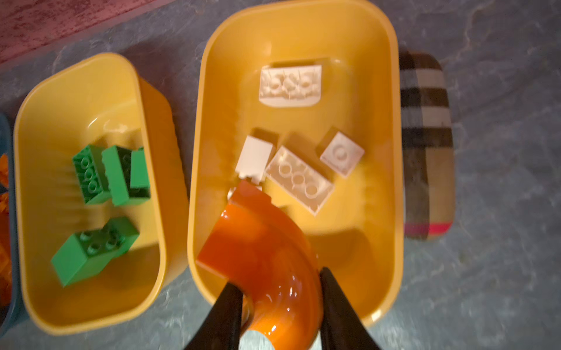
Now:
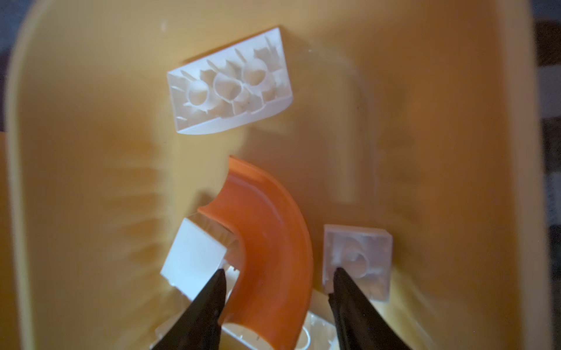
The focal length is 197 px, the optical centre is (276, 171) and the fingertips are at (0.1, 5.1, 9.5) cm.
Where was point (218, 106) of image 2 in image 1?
[282, 92]
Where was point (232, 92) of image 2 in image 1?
[290, 89]
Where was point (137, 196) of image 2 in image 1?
[229, 121]
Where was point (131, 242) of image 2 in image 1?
[224, 142]
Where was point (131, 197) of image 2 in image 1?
[227, 121]
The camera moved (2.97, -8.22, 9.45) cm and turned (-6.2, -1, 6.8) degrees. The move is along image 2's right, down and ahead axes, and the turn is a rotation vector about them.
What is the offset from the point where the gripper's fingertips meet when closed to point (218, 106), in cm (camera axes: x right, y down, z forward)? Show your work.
Match in image 1: (282, 92)
Lens distortion: small
With the camera's turn undone = (282, 92) rotated by (6.2, 1, -6.8) degrees = (275, 66)
Shift in x = 275 − 218 = 57 px
Pixels from centre = 275 − 276 = -1 px
Depth = (focal length × move right − pixels from centre × move ahead) / shift = (197 × 2.97 − (-1) × 9.45) / 57 = (585.09 − (-9.45)) / 57 = 594.54 / 57 = 10.4 cm
Right of the camera ≈ -3.1 cm
Down from the camera ≈ -3.2 cm
From the fingertips = (right, down, depth) − fingertips = (-3.1, -3.2, 10.4) − (0.1, 5.1, 9.5) = (-3.2, -8.3, 0.9) cm
If I closed now, would that point be between the fingertips? no
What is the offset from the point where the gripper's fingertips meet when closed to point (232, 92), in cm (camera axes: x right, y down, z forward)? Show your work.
Match in image 1: (290, 89)
Lens distortion: small
With the camera's turn undone = (290, 89) rotated by (6.2, 1, -6.8) degrees = (283, 61)
Shift in x = 283 − 232 = 51 px
Pixels from centre = 283 − 276 = 7 px
Depth = (focal length × move right − pixels from centre × move ahead) / shift = (197 × 2.97 − 7 × 9.45) / 51 = (585.09 − 66.15) / 51 = 518.94 / 51 = 10.2 cm
Right of the camera ≈ -2.3 cm
Down from the camera ≈ -3.8 cm
From the fingertips = (right, down, depth) − fingertips = (-2.3, -3.8, 10.2) − (0.1, 5.1, 9.5) = (-2.4, -8.9, 0.7) cm
If I closed now, would that point be between the fingertips? no
